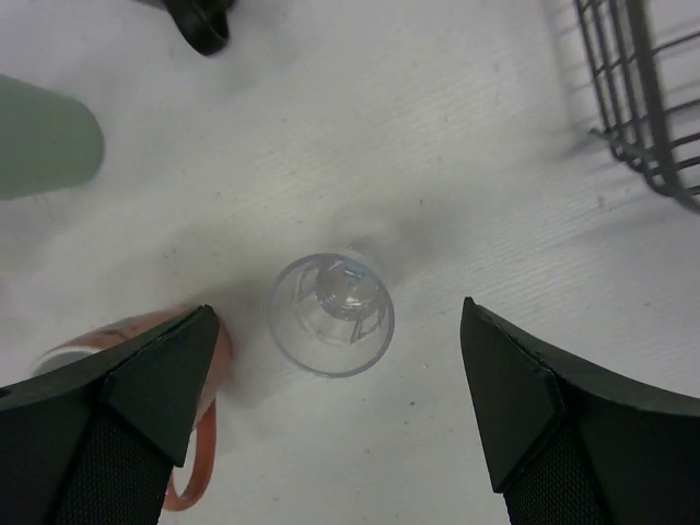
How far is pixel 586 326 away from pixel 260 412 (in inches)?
8.84

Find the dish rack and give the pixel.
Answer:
[645,98]

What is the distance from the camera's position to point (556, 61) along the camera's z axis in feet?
0.740

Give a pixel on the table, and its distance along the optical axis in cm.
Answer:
[438,142], 24.5 cm

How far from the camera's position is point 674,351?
250mm

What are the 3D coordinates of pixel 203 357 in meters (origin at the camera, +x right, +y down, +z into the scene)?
(-0.047, 0.028, 0.130)

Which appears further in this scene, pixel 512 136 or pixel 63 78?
pixel 63 78

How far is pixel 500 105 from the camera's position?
9.25 inches

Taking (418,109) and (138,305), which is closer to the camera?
(418,109)

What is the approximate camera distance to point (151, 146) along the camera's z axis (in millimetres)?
274

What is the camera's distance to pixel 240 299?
0.944 ft

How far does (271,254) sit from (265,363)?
0.078 meters

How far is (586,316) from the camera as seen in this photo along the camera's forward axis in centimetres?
25.3

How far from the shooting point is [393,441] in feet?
0.963

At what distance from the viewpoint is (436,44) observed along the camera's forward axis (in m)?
0.233

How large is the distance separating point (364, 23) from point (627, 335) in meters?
0.237

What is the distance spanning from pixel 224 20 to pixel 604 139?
21.8cm

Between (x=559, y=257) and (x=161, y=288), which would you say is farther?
(x=161, y=288)

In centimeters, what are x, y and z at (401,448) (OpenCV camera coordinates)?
(3.1, 12.7, 29.4)
